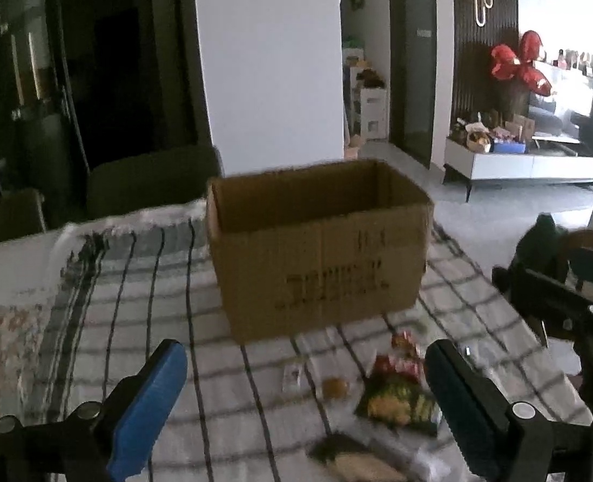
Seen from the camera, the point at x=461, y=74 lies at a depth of 210.9 cm.
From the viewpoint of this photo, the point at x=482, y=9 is 175.9 cm away.
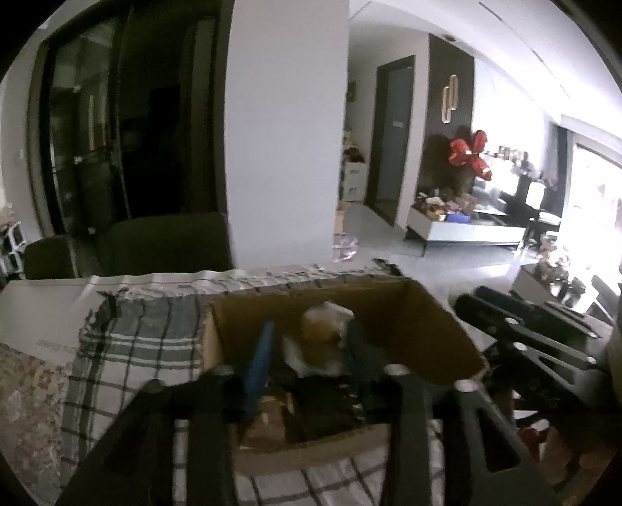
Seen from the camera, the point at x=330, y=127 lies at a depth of 109.6 cm.
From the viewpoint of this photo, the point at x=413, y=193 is 226.6 cm away.
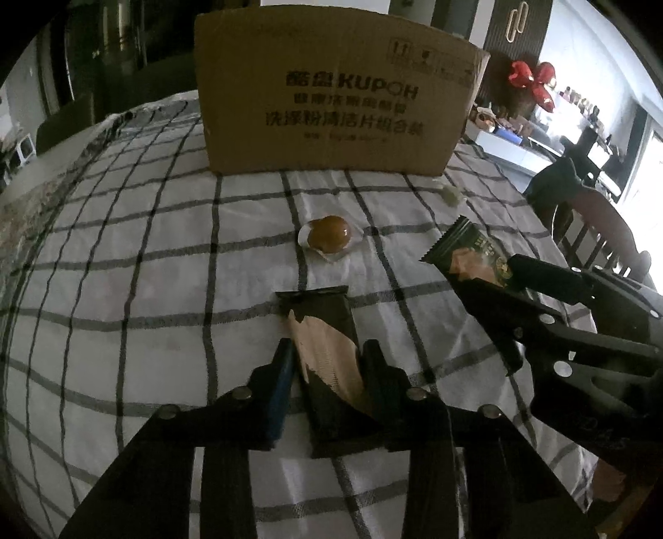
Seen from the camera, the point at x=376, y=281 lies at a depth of 15.9 cm.
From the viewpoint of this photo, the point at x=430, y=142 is 20.0 cm away.
